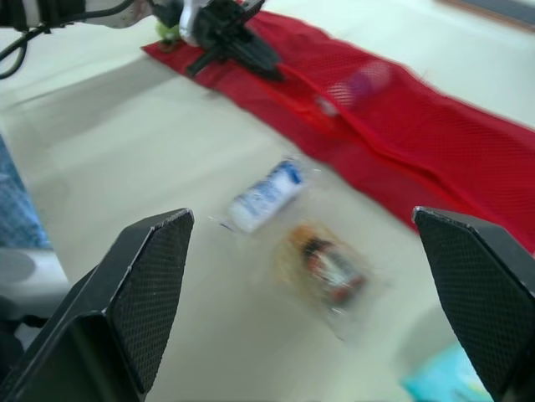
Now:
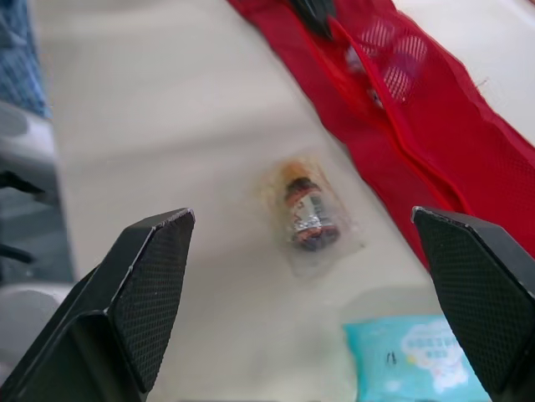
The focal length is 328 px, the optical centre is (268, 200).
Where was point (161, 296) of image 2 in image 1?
on the gripper
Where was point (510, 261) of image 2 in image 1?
on the gripper
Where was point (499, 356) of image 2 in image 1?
on the gripper
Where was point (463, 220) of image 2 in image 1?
on the gripper
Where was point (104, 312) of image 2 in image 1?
on the gripper
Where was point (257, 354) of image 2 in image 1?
out of view
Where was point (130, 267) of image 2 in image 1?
on the gripper
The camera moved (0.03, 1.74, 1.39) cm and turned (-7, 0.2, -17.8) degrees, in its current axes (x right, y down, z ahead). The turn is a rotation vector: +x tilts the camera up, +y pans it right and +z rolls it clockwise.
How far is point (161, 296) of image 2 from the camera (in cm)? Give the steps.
Match in image 1: it moves with the camera, so can't triangulate
Depth by eye ≈ 7.4 cm
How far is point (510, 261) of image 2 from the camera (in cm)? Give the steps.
Match in image 1: it moves with the camera, so can't triangulate
Depth by eye ≈ 6.3 cm
